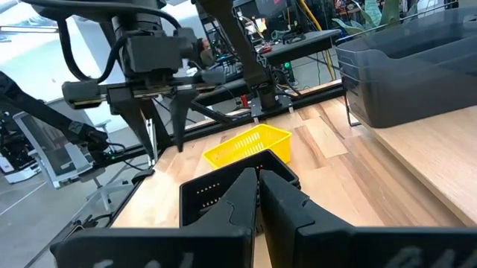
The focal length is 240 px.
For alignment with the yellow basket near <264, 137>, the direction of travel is right.
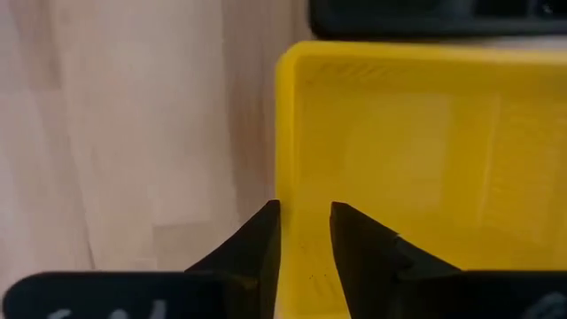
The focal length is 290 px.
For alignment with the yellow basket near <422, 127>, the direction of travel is right.
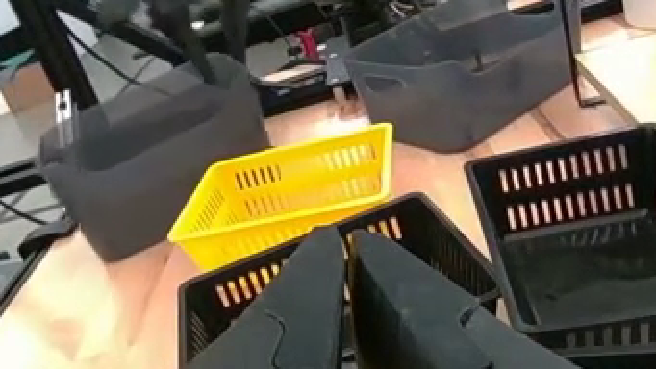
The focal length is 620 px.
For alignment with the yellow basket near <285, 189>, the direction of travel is left.
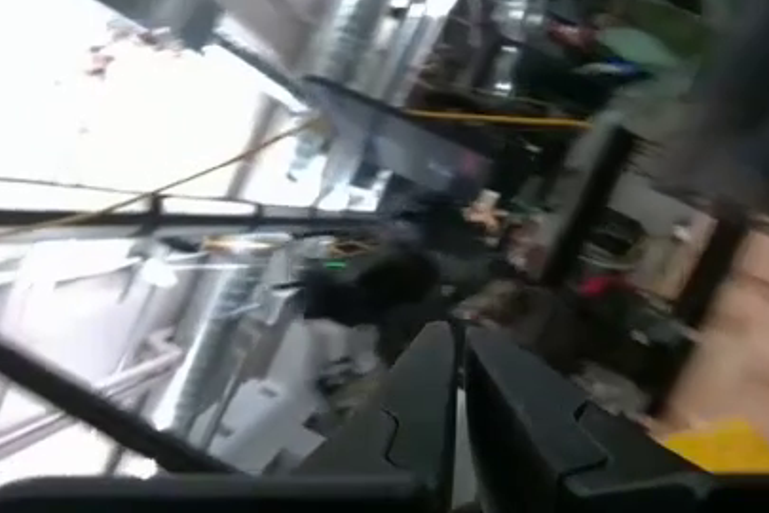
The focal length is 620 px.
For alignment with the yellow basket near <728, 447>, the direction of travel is right.
